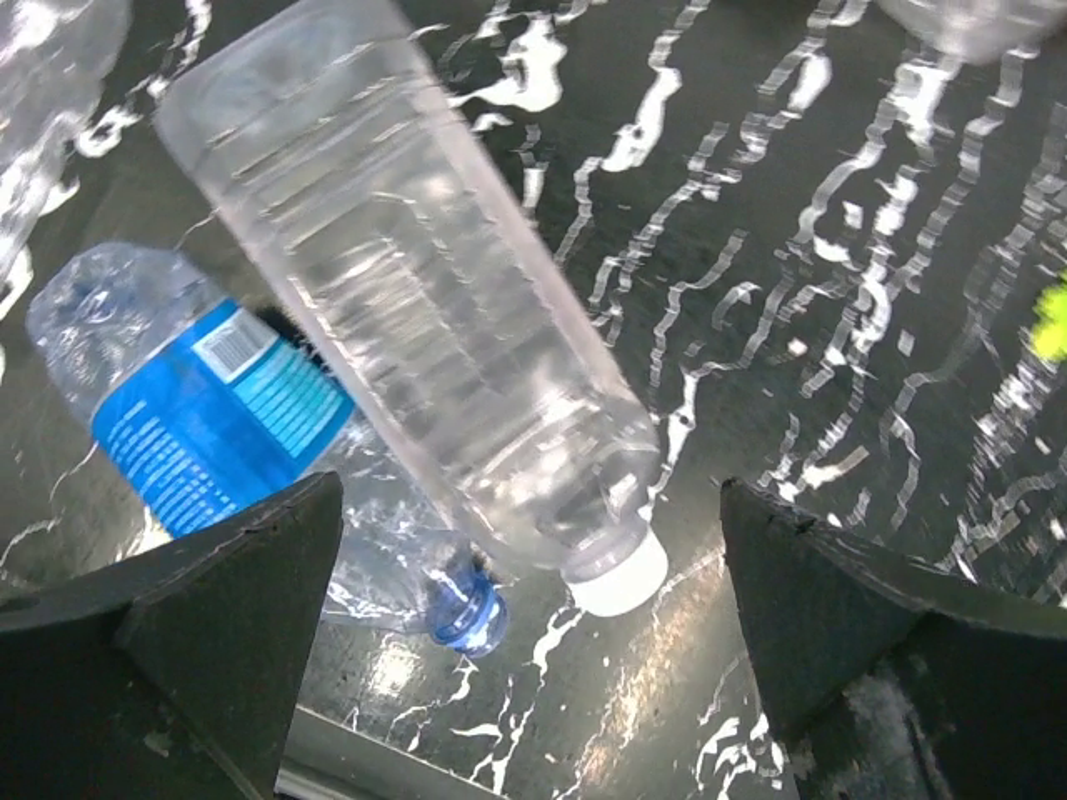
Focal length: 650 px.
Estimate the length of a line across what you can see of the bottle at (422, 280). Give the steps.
Physical size ≈ 22.8 cm
Edges: (250, 34), (646, 599)
Size in pixels = √((646 - 250)² + (599 - 34)²) = 690 px
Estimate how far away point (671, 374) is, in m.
0.300
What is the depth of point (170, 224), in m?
0.256
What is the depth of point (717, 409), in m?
0.306
